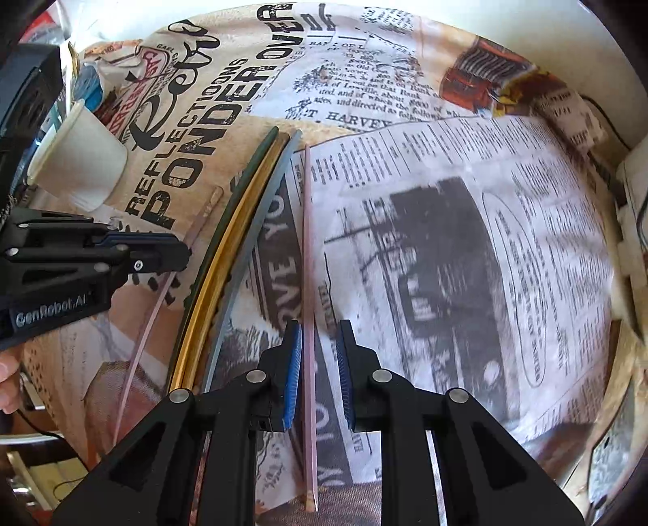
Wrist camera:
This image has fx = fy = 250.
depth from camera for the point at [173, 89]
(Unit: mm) Approx. 206 mm.
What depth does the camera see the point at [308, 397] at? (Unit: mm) Approx. 117 mm.
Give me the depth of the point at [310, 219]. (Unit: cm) Approx. 14.1 cm.
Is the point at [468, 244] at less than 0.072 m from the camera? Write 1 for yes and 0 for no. 0
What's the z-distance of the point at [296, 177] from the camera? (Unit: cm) Approx. 14.9 cm.
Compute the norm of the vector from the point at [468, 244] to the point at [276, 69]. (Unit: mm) Approx. 226 mm.
